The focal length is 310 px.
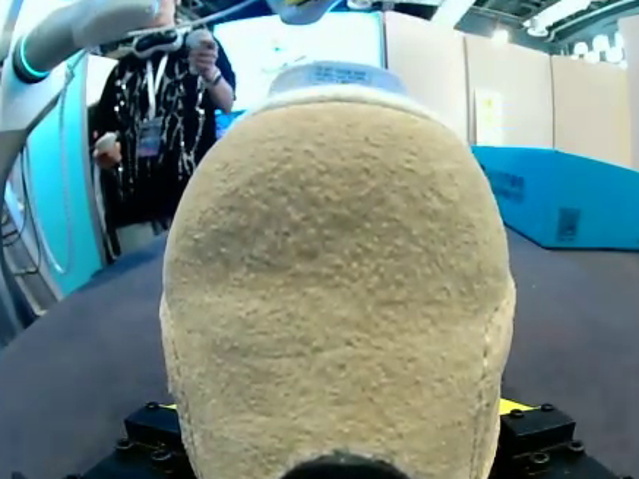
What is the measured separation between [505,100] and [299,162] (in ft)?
8.261

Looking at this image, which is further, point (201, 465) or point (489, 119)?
point (489, 119)

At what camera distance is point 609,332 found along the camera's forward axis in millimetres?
155

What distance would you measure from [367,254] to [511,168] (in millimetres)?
508

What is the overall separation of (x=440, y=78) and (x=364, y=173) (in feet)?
7.346

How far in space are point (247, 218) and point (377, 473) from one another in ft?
0.168

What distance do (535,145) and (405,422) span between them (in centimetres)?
266.3

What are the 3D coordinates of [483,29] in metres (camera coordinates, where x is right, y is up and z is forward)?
(1.174, 1.682, 1.719)

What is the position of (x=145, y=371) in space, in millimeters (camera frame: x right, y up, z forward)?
(-120, -83, 169)

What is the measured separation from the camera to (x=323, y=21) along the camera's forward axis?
1544 mm

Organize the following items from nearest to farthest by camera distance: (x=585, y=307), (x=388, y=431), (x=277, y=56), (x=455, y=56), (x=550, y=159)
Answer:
1. (x=388, y=431)
2. (x=585, y=307)
3. (x=550, y=159)
4. (x=277, y=56)
5. (x=455, y=56)

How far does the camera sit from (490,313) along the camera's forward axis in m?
0.053

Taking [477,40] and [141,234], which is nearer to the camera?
[141,234]

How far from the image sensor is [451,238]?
53 millimetres

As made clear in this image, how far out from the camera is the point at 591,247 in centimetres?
33.6

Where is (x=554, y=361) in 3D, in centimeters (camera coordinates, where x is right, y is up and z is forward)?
(15.0, -7.4, 14.2)

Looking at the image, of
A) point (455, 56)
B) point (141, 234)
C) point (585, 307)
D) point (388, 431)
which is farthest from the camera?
point (455, 56)

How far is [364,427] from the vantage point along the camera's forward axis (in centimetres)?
4.5

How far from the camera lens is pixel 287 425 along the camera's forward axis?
4.7cm

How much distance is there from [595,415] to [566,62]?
9.023ft

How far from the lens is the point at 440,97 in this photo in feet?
6.067

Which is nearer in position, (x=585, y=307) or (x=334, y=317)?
(x=334, y=317)

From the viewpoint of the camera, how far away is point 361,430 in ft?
0.148
